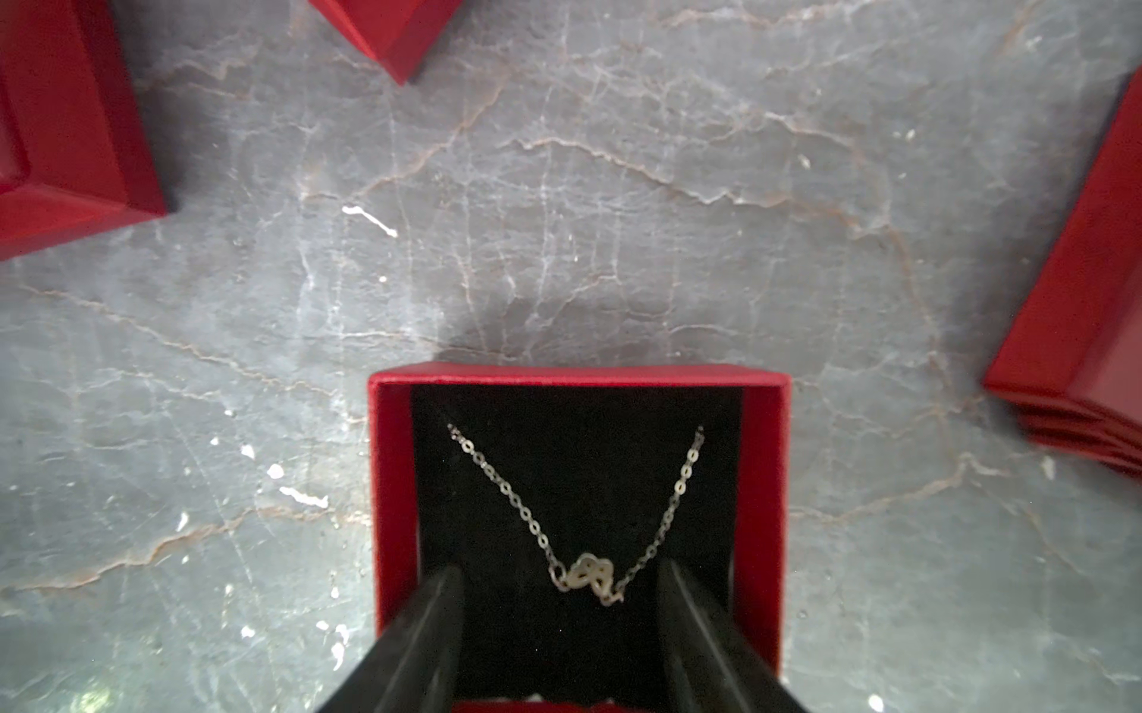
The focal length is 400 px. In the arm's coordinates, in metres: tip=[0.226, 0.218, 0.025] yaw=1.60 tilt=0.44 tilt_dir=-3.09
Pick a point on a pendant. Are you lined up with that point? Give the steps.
Pendant: pixel (586, 573)
Going straight down, the gripper lands at: (562, 553)
Gap right in the picture ≈ 0.007 m
Gap up in the picture ≈ -0.005 m
Picture right, in the arm's axes = (cos(yaw), sin(yaw)) = (cos(1.60), sin(1.60)) = (-0.029, 1.000)
Picture up, in the arm's axes = (-sin(yaw), cos(yaw)) = (-1.000, -0.029)
Move = gap right × picture right + gap up × picture up = 0.007 × (-0.029, 1.000) + (-0.005) × (-1.000, -0.029) = (0.005, 0.007) m
New position = tip + move = (0.226, 0.218) + (0.005, 0.007) = (0.231, 0.225) m
Length of the move = √(0.005² + 0.007²) = 0.009 m
Lined up (within 0.02 m)? 0.009 < 0.02, so yes
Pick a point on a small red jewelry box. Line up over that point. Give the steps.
Small red jewelry box: pixel (395, 494)
Going straight down, the gripper lands at: (562, 553)
Gap right in the picture ≈ -0.040 m
Gap up in the picture ≈ 0.018 m
Picture right, in the arm's axes = (cos(yaw), sin(yaw)) = (cos(1.60), sin(1.60)) = (-0.029, 1.000)
Picture up, in the arm's axes = (-sin(yaw), cos(yaw)) = (-1.000, -0.029)
Move = gap right × picture right + gap up × picture up = -0.040 × (-0.029, 1.000) + 0.018 × (-1.000, -0.029) = (-0.017, -0.041) m
New position = tip + move = (0.226, 0.218) + (-0.017, -0.041) = (0.209, 0.177) m
Length of the move = √((-0.017)² + (-0.041)²) = 0.044 m
Already lined up (within 0.02 m)? 0.044 ≥ 0.02, so no
